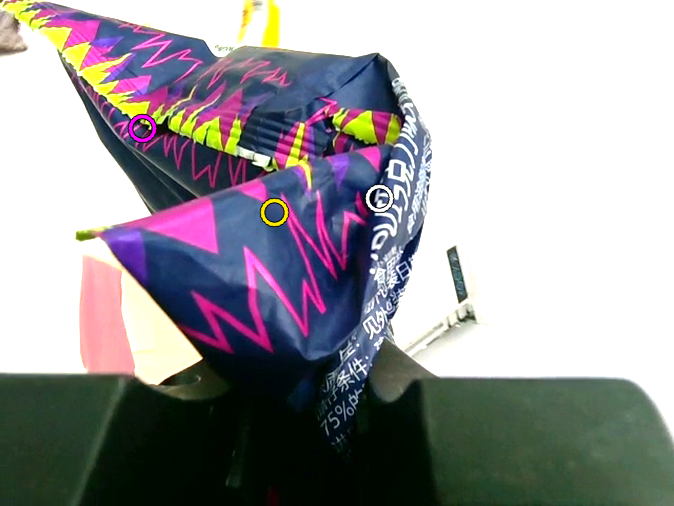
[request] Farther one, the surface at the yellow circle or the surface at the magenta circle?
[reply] The surface at the magenta circle.
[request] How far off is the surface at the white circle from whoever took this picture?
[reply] ~79 mm.
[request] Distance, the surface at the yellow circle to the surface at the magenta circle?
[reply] ~70 mm.
